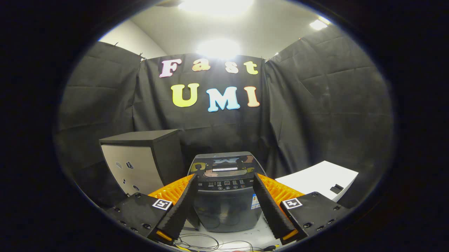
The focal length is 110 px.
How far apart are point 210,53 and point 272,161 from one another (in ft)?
5.83

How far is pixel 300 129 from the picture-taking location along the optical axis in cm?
93.3

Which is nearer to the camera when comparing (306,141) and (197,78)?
(306,141)

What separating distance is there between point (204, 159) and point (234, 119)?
2.375 ft

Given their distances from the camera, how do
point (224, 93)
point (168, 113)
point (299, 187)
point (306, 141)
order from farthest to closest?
point (224, 93)
point (168, 113)
point (306, 141)
point (299, 187)

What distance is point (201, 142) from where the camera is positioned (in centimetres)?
117.6

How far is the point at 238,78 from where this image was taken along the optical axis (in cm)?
128.1

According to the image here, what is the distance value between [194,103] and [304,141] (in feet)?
3.94

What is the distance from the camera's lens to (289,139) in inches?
39.97

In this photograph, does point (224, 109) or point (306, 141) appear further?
point (224, 109)

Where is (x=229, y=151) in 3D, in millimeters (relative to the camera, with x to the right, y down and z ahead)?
(21, 261, 1235)

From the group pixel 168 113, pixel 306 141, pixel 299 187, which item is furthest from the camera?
pixel 168 113

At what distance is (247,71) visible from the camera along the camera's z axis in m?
1.31

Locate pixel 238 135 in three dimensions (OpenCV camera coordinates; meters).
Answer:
(0.125, 0.051, 1.261)

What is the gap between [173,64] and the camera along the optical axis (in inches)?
43.13

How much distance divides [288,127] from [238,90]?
0.73 m

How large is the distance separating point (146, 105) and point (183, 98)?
1.413ft

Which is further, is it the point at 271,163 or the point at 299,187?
the point at 271,163

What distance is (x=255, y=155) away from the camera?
4.340 feet

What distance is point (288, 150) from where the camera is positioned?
1.01 meters

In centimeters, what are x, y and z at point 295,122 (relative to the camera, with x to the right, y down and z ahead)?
(65.6, -9.2, 98.1)

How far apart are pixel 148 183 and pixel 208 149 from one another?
85.7 cm

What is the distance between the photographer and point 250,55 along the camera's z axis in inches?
59.18
